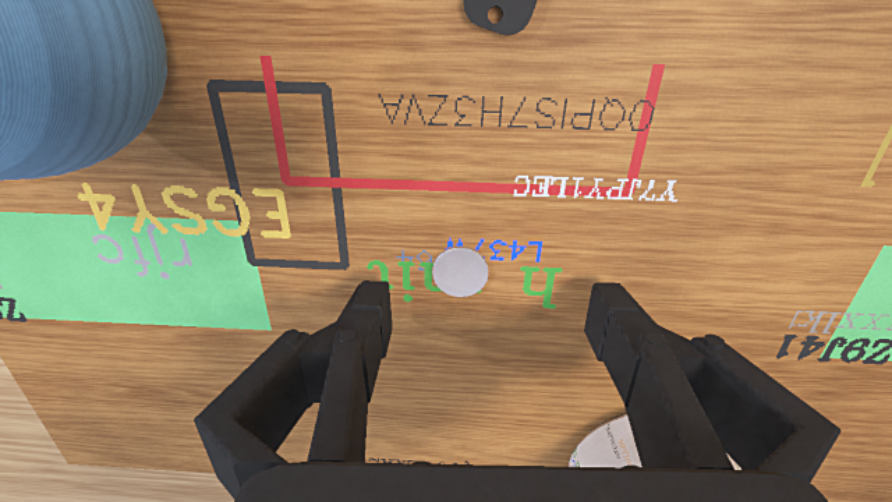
[request] Looking at the image, is point (456, 271) situated on the gripper's left or right? Format: JSON
[reply] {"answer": "left"}
[request] Must the jaws be moved left so they line up with point (229, 258)? Format: JSON
[reply] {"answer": true}
[request] Tell me the up/down offset of the coin @ (460, 271) relative to the end effector's line of sight in the wrist image. In millimeters, please. Format: JSON Use signs: + is up.
[reply] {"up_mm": 9}
[request] How far should you strafe to line up with the coin @ (460, 271) (millimeters)? Format: JSON Positive means right.
[reply] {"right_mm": -10}
[request] By how much should the gripper move forward to bring its tips level with the coin @ (460, 271) (millimeters)? Format: JSON
[reply] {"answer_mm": 9}
[request] What movement along the gripper's own three axes takes its tips to point (475, 419) (millimeters)? Format: JSON Positive means right and up and forward.
[reply] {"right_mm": -2, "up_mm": -68, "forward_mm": 11}
[request] Would point (456, 271) remain out ahead of the end effector after it moves 20 millimetres forward? Format: JSON
[reply] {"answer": false}
